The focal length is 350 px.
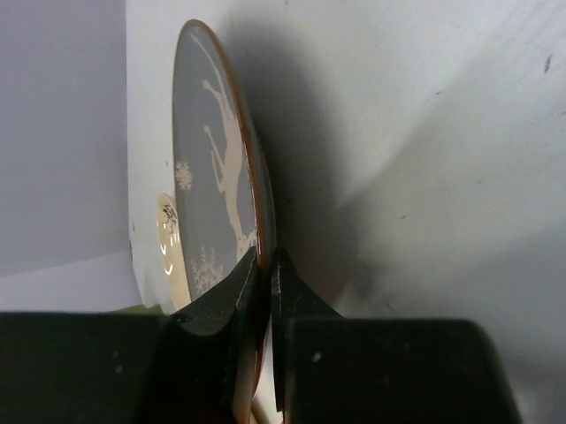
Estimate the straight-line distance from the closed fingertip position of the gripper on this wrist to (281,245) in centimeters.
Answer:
4.7

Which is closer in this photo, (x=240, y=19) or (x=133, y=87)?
(x=240, y=19)

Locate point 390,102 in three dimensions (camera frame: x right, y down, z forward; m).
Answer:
(0.036, -0.038, 0.115)

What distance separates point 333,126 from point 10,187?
2.559 feet

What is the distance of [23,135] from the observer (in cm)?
59.3

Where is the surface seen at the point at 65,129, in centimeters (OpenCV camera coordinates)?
(-39.4, -15.9, 61.8)

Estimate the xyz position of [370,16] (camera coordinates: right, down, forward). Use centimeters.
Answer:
(3.0, -6.8, 11.6)

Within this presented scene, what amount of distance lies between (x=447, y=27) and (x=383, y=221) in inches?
2.49

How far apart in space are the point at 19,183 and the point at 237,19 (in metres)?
0.698

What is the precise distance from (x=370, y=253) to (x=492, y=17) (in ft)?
0.276

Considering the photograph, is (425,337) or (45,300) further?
(45,300)

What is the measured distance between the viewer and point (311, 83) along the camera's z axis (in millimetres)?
149

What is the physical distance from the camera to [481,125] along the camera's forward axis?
0.297ft

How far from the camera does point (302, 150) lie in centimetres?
16.4

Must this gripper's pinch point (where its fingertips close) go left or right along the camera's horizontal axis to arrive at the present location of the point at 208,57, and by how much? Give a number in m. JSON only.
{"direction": "left", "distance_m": 0.033}

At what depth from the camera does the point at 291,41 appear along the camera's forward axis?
0.156m

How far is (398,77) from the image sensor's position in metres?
0.110

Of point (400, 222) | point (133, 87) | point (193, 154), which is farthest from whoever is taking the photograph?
point (133, 87)

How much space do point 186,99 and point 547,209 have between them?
21.0 centimetres

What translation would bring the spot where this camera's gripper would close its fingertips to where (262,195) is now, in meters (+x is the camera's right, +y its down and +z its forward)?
(-0.002, -0.025, -0.018)

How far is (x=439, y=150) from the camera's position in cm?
10.2

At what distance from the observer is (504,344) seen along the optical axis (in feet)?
0.314

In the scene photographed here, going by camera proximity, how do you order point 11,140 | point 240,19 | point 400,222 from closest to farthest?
point 400,222 < point 240,19 < point 11,140

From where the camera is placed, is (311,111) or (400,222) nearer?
(400,222)

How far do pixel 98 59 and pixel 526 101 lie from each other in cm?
60.6

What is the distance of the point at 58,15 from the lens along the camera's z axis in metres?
0.457

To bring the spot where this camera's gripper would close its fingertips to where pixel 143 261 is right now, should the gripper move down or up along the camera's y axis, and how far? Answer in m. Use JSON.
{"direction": "down", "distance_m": 0.078}
